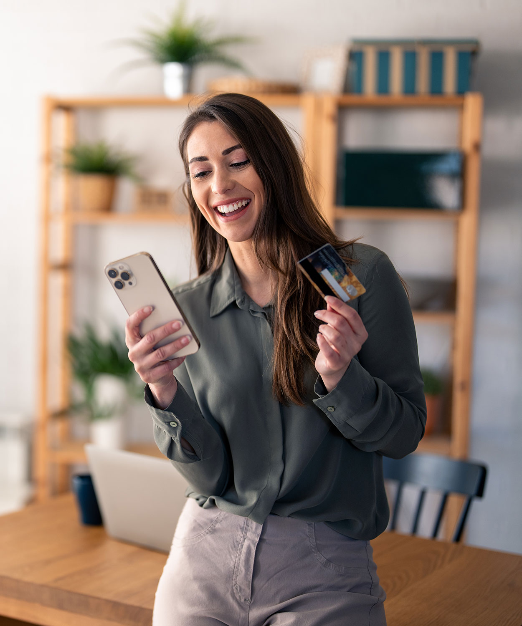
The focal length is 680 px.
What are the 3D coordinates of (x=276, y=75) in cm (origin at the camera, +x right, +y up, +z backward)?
(7, 107, -305)

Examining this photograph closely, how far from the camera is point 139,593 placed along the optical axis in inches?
45.5

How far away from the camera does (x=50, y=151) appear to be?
3039 millimetres

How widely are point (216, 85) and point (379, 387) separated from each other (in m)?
2.10

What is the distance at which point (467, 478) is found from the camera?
166cm

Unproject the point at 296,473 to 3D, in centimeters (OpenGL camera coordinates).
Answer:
(6, -26, -111)

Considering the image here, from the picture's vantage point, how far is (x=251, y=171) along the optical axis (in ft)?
3.91

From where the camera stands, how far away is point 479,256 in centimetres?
286

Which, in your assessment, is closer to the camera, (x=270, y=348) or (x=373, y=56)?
(x=270, y=348)

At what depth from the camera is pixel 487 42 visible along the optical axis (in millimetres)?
2801

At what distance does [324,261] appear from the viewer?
1.00 meters

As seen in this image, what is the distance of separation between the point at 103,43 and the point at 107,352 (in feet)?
4.86

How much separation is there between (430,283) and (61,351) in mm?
1818

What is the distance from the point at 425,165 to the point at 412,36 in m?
0.70

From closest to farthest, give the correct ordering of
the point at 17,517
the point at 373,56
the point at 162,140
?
the point at 17,517 < the point at 373,56 < the point at 162,140

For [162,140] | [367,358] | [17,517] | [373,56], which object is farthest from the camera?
[162,140]

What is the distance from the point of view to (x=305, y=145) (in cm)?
263

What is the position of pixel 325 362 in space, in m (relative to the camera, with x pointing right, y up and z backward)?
(0.09, -0.07, -0.99)

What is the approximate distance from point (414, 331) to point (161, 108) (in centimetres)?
237

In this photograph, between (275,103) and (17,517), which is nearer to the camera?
(17,517)

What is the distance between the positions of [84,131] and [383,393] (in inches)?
104

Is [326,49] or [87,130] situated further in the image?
[87,130]

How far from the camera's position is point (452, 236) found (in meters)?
2.90
